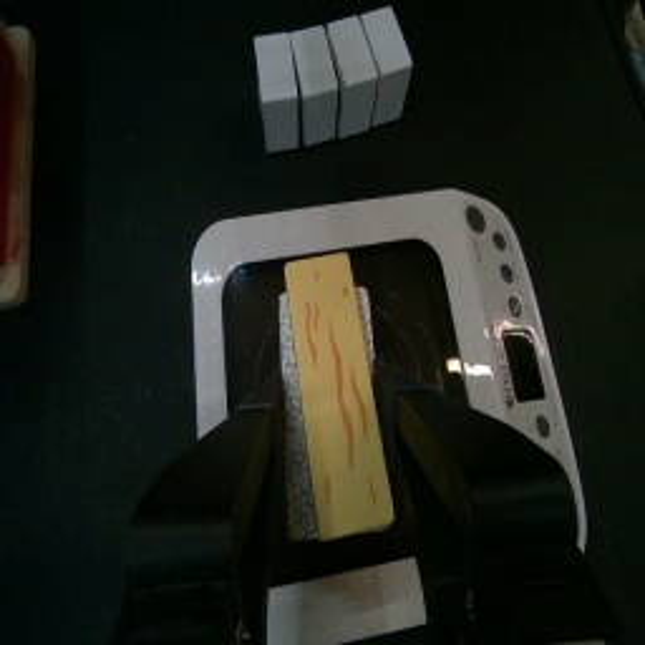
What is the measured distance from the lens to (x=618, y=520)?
0.188m

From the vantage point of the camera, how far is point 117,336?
0.641ft

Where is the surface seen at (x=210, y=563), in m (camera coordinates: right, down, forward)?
(-0.020, 0.031, 0.069)

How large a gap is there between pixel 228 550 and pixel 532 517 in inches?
2.16

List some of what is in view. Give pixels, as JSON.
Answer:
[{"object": "egg sushi", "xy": [336, 379]}, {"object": "white tray", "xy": [228, 278]}]

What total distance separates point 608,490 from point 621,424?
26 mm

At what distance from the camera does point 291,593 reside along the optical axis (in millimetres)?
164

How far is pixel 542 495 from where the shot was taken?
0.236 ft

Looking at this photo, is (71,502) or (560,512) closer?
(560,512)

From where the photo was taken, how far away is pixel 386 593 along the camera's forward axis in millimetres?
166

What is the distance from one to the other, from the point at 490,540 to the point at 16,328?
22.3 cm

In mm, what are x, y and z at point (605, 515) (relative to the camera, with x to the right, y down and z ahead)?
(136, 69, 189)

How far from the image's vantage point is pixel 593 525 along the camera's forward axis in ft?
0.613

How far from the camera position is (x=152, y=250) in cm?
20.6

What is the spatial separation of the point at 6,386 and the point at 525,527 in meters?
0.224

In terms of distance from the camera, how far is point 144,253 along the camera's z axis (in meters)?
0.206
